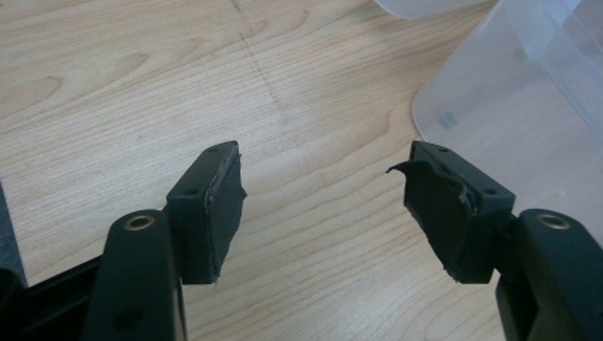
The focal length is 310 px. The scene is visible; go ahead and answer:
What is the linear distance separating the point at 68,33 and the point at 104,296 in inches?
8.21

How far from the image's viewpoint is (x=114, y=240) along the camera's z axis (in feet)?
0.217

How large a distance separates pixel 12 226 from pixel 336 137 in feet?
0.594

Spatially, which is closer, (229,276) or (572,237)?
(572,237)

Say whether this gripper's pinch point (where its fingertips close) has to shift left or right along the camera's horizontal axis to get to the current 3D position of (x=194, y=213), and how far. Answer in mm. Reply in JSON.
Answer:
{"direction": "left", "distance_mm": 36}

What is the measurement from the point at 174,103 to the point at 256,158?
0.202ft

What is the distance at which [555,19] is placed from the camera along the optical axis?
0.374 ft

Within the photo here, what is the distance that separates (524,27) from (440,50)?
0.400 ft

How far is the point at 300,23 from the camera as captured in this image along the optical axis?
8.80 inches

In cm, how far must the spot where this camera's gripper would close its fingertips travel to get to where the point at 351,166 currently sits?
8.5

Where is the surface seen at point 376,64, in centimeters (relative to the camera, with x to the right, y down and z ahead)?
(5.4, -7.7, 22.3)

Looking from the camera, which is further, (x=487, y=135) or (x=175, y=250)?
(x=487, y=135)

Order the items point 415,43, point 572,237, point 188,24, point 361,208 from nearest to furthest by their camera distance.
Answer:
point 572,237, point 361,208, point 188,24, point 415,43

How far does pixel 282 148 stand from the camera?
0.626ft

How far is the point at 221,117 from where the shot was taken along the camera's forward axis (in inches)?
7.51

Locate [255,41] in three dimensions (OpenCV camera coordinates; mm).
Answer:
(-32, -89, 212)

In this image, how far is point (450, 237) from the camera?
8.6 cm

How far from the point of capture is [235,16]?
216 mm

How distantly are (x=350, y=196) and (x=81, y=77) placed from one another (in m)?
0.178

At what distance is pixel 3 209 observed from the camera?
0.156 m

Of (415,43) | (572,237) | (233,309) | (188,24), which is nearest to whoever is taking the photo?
(572,237)

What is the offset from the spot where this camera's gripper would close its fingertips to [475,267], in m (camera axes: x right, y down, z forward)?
(0.037, 0.018, -0.032)

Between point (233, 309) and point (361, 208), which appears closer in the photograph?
point (233, 309)

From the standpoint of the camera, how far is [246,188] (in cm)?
17.9

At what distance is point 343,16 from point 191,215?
211mm

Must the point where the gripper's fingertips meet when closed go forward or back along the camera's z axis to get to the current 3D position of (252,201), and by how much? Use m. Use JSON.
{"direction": "forward", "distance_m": 0.064}

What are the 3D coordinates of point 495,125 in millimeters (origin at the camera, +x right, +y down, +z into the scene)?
(99, -23, 157)
